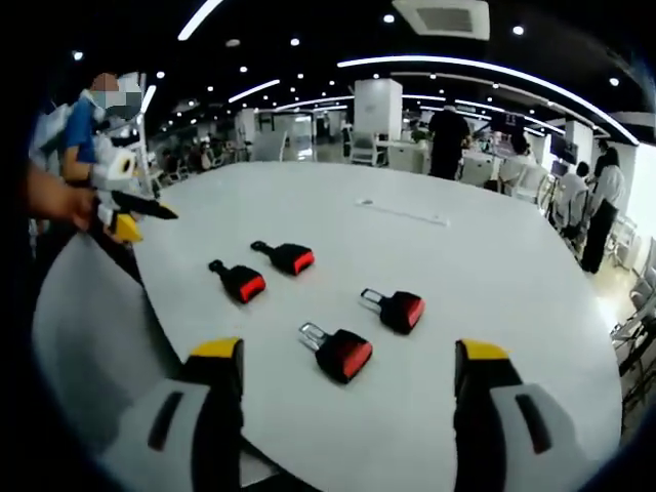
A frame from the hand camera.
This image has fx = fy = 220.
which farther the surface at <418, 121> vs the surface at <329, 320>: The surface at <418, 121>
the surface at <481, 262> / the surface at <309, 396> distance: 40 centimeters
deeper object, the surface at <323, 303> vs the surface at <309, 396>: The surface at <323, 303>
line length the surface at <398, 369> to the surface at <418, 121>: 611 centimeters
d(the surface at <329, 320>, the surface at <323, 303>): 3 centimeters
